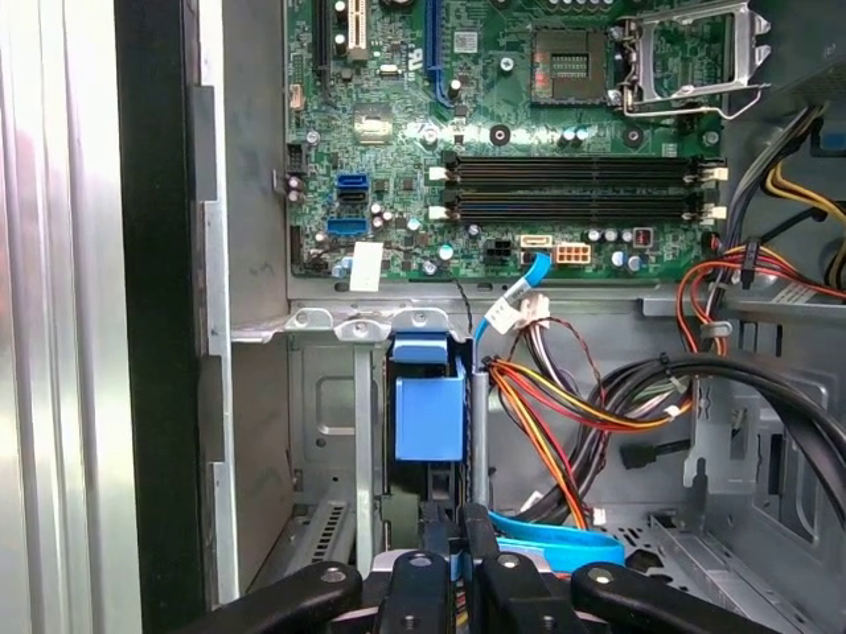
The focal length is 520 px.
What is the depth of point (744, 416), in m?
0.260
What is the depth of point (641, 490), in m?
0.322
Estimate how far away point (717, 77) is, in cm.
28.4
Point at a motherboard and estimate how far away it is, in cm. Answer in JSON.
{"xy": [529, 132], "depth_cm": 29.1}
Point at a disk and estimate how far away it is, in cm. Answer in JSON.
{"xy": [430, 414], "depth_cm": 16.2}
